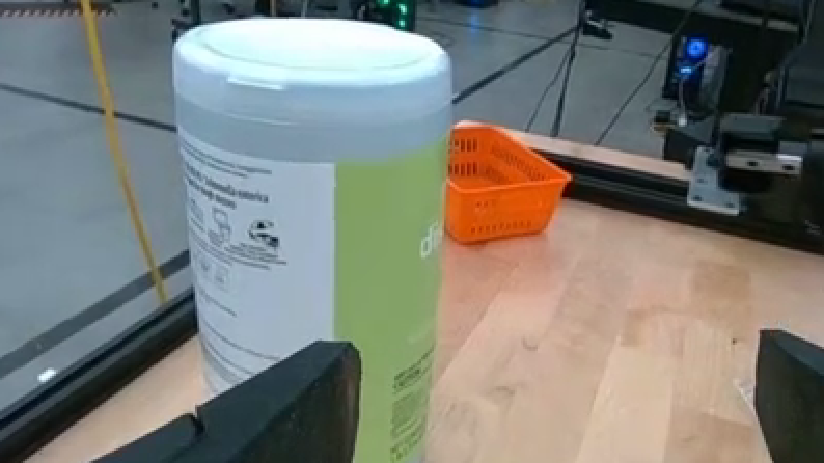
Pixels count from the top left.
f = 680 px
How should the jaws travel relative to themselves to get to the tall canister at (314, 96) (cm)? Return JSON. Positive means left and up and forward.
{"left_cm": 7.0, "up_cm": 2.2, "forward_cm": 13.0}
